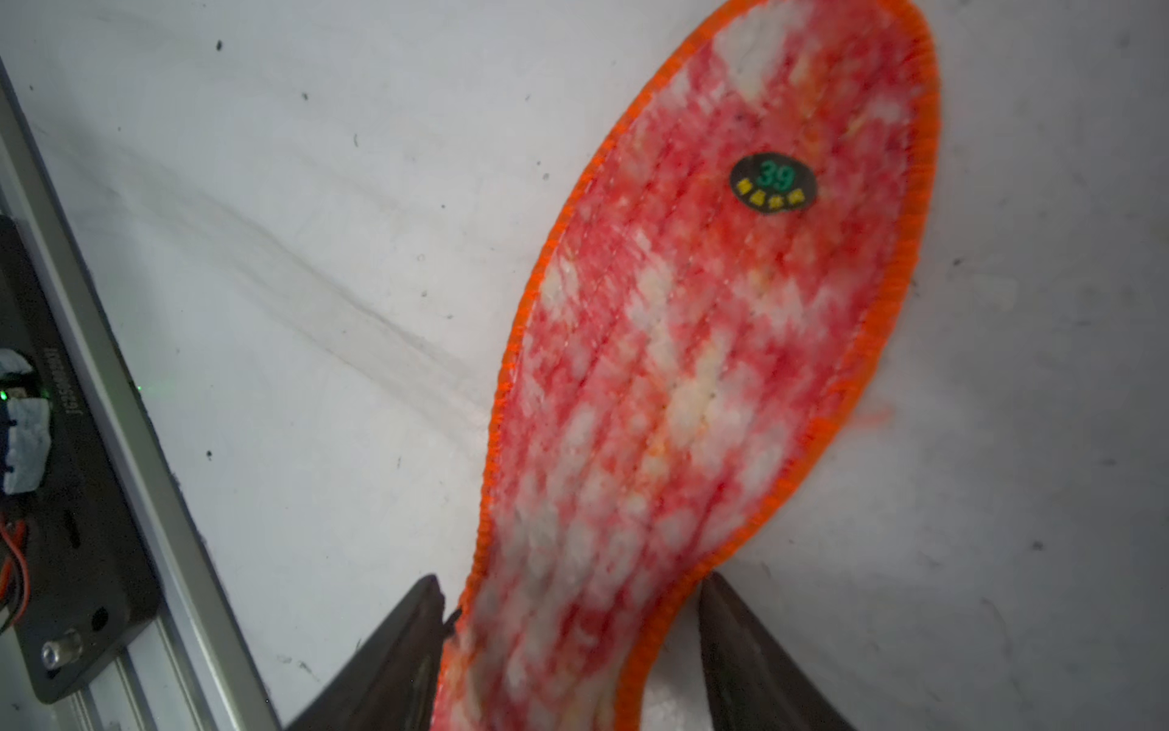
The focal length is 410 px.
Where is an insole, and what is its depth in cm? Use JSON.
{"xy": [712, 300], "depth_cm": 8.7}
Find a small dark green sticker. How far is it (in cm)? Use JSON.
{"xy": [773, 181], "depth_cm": 8.5}
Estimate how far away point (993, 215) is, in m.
0.082
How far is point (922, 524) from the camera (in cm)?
8.4
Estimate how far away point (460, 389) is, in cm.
11.5
